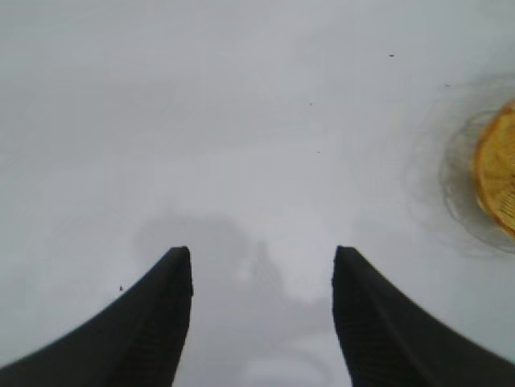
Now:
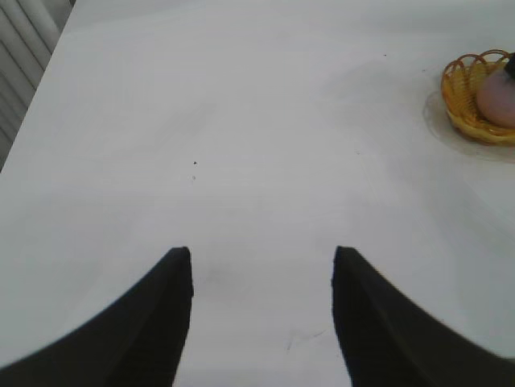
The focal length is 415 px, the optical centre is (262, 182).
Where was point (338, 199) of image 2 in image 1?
[313, 329]
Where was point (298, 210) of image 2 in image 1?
[262, 351]
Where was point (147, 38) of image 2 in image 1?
[15, 41]
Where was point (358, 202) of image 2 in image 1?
hidden
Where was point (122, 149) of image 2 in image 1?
[15, 269]
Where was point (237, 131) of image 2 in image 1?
[172, 222]
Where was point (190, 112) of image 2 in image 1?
[101, 191]
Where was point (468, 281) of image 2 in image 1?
out of view
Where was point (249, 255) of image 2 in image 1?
out of view
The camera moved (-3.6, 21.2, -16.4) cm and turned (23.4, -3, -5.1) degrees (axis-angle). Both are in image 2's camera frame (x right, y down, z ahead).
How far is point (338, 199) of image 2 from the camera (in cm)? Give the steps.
Same point in image 1: (313, 329)
Lens distortion: small
With the camera's turn undone = (313, 329) rotated by (-23.4, 3, 5.1) degrees = (327, 577)
Disparity in y = 577 - 199 = 378 px
Pixels from centre = 577 - 182 = 395 px
Depth = (focal length · move down - pixels from centre · move ahead) / disparity = (415 · 21.2 - 395 · (-16.4)) / 378 = (8798 - (-6478)) / 378 = 15276 / 378 = 40.4 cm
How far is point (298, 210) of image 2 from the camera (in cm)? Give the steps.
Same point in image 1: (262, 351)
Lens distortion: small
With the camera's turn undone = (262, 351) rotated by (-23.4, 3, 5.1) degrees = (258, 605)
Disparity in y = 605 - 210 = 395 px
Pixels from centre = 605 - 182 = 423 px
Depth = (focal length · move down - pixels from centre · move ahead) / disparity = (415 · 21.2 - 423 · (-16.4)) / 395 = (8798 - (-6937.2)) / 395 = 15735.2 / 395 = 39.8 cm
